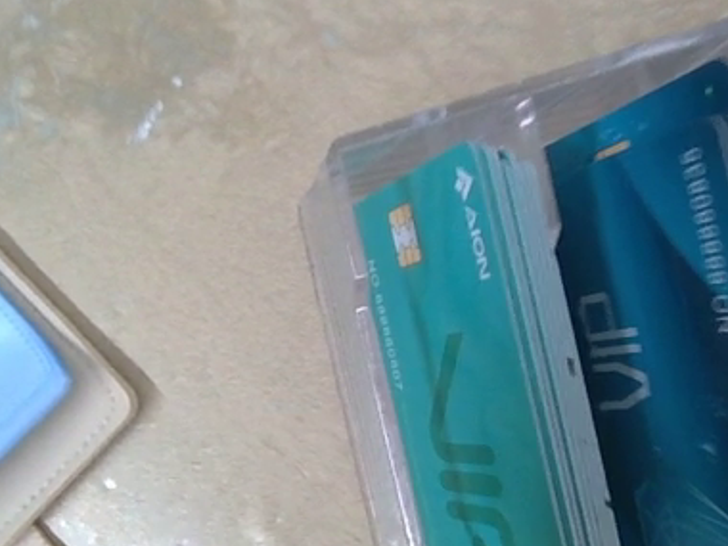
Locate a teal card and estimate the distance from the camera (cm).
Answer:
(455,414), 13.4 cm

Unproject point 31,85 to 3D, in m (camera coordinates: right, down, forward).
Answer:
(-0.078, -0.044, 0.191)

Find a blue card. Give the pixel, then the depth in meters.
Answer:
(675, 395), 0.113 meters

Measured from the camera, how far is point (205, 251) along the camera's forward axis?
0.181m

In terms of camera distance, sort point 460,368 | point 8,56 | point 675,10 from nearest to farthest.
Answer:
point 460,368
point 675,10
point 8,56

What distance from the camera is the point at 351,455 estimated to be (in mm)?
173

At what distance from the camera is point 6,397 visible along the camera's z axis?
0.187m

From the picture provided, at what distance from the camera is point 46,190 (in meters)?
0.190

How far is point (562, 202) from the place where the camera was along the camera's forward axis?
0.128 metres

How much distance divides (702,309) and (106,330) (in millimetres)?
136

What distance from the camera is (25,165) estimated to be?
19.1 cm

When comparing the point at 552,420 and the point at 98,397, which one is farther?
the point at 98,397

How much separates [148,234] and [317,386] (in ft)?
0.176

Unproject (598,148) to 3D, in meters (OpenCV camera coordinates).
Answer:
(0.038, -0.020, 0.121)

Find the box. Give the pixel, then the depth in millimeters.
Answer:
(387, 223), 145 millimeters

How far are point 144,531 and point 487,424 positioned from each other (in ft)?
0.322

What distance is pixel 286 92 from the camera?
0.588 feet

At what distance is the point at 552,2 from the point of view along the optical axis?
169mm

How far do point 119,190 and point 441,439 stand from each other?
0.326 ft
